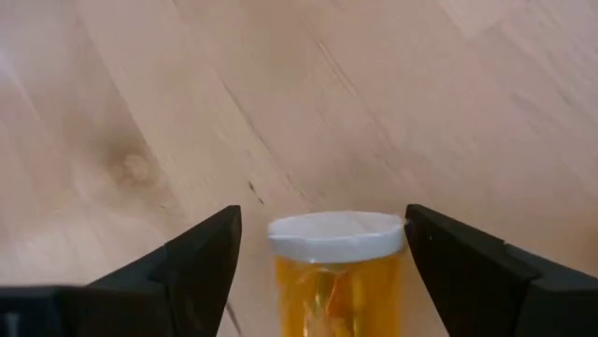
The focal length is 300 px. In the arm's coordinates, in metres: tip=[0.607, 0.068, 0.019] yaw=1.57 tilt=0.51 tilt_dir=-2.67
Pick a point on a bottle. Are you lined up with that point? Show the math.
Bottle: at (337, 267)
Going straight down, the gripper lands at: (328, 220)
Error right in the image ≈ 0.005 m
Error up in the image ≈ -0.014 m
Image right, in the arm's axes = (cos(yaw), sin(yaw)) = (cos(1.57), sin(1.57)) = (0.001, 1.000)
Image up, in the arm's axes = (-sin(yaw), cos(yaw)) = (-1.000, 0.001)
Move = error right × image right + error up × image up = 0.005 × (0.001, 1.000) + (-0.014) × (-1.000, 0.001) = (0.014, 0.005) m
New position = tip + move = (0.607, 0.068) + (0.014, 0.005) = (0.621, 0.073) m
Distance to move = √(0.014² + 0.005²) = 0.015 m
Lined up (within 0.02 m)? 0.015 < 0.02, so yes
